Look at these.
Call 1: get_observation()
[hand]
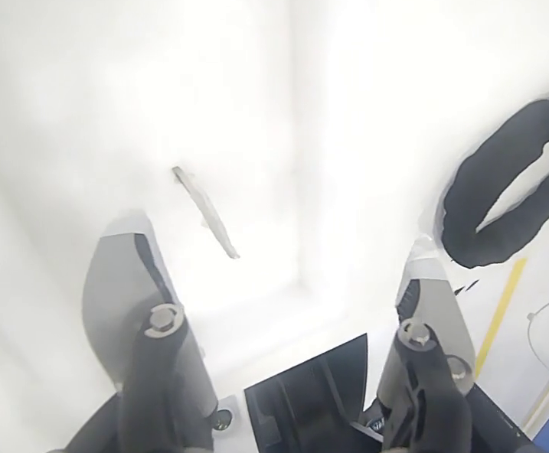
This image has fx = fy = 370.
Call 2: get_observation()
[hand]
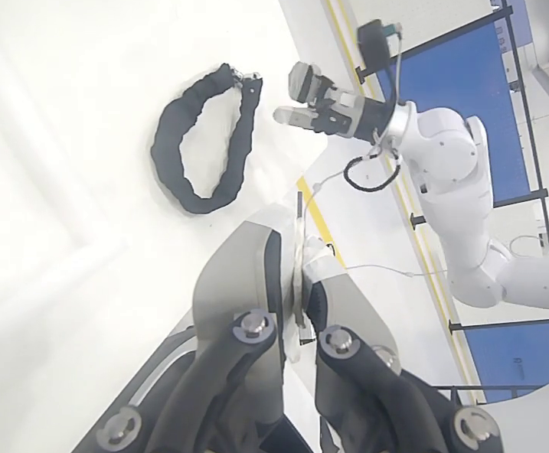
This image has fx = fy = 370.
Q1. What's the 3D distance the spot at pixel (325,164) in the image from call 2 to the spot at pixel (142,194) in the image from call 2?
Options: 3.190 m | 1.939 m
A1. 1.939 m

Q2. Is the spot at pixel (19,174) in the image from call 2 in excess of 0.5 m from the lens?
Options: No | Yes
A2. No

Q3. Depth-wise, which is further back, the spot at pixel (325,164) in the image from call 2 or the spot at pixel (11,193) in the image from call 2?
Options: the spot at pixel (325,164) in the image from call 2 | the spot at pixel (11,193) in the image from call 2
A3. the spot at pixel (325,164) in the image from call 2

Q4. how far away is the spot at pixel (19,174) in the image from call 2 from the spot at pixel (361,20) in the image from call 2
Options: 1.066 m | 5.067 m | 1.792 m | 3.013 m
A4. 3.013 m

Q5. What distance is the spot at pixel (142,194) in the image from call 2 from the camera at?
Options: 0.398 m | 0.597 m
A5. 0.398 m

